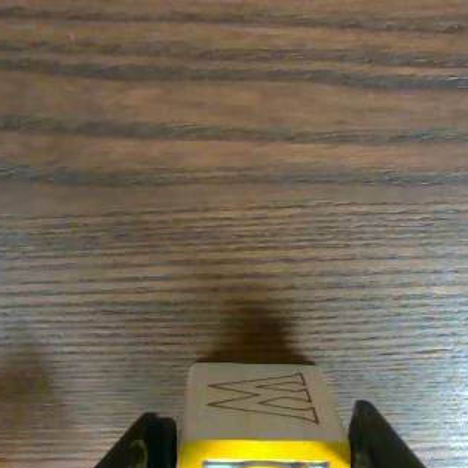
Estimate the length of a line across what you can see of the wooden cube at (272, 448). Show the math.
Physical size: about 2.7 cm
Opposite edges: (179, 448), (348, 448)
Apparent size = 348 - 179 = 169 px
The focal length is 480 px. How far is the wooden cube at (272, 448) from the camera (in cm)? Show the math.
Depth = focal length * physical size / apparent size = 480 * 2.7 / 169 = 7.7 cm
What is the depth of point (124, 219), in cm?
10.4
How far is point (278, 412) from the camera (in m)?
0.085
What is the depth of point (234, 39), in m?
0.096
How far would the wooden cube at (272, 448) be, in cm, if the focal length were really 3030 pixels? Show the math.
Depth = focal length * physical size / apparent size = 3030 * 2.7 / 169 = 48.4 cm
